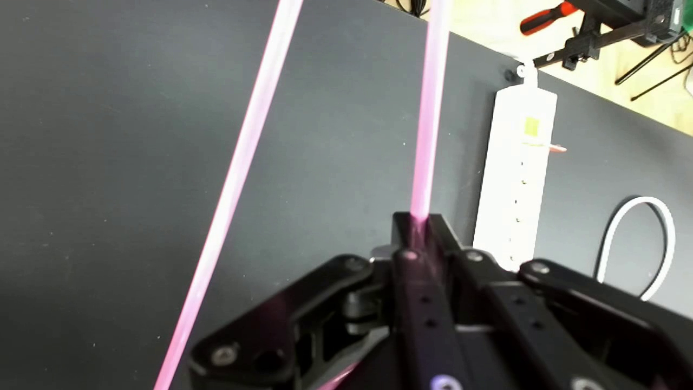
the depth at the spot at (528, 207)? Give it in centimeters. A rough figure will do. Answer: 44 centimetres or so.
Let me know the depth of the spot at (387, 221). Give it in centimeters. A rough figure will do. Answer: It's 40 centimetres away.
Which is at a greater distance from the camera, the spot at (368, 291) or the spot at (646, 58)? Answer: I'd go with the spot at (646, 58).
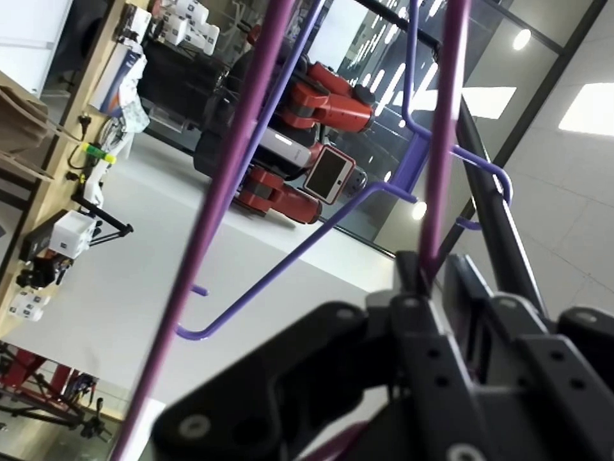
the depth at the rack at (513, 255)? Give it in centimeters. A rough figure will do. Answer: 29 centimetres or so.
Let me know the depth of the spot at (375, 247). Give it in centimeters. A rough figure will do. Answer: It's 371 centimetres away.
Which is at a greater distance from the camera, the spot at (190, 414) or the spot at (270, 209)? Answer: I'd go with the spot at (270, 209).
